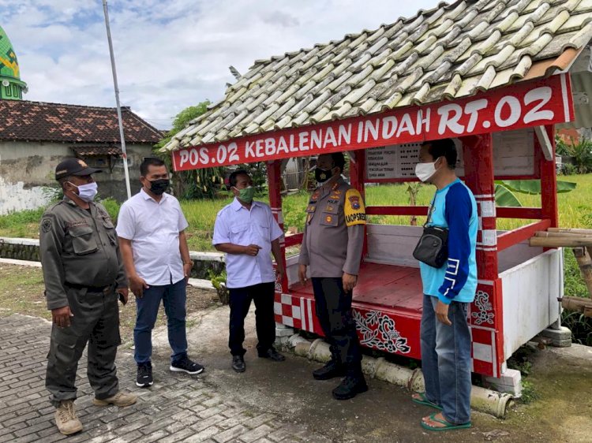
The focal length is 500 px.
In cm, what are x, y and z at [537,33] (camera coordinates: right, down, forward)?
(144, -112, 296)

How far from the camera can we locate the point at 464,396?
336cm

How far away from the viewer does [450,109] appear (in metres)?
2.97

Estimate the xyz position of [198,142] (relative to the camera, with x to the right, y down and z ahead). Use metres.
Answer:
(-0.89, -0.73, 4.55)

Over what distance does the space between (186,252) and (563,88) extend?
331 cm

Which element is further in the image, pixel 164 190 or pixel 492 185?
pixel 164 190

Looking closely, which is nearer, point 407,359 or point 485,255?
point 485,255

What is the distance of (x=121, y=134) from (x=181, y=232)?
47.1 ft

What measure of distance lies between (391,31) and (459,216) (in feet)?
7.78

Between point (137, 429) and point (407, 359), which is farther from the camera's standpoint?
point (407, 359)

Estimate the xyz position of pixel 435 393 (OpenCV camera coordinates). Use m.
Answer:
(1.03, 1.27, 3.67)

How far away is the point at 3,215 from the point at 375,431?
20.8 m

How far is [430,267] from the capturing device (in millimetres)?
3387

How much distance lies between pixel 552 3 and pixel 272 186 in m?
2.85

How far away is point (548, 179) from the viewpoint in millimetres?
4625

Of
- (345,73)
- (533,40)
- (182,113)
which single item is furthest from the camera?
(182,113)

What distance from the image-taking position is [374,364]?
4.32 m

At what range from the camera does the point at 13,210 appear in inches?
805

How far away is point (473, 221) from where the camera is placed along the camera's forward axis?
3.25 meters

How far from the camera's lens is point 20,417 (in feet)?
12.9

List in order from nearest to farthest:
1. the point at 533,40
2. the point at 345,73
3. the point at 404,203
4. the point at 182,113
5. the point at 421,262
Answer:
the point at 533,40 < the point at 421,262 < the point at 345,73 < the point at 404,203 < the point at 182,113

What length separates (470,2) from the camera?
4391 millimetres

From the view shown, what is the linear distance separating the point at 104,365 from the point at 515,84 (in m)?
3.58
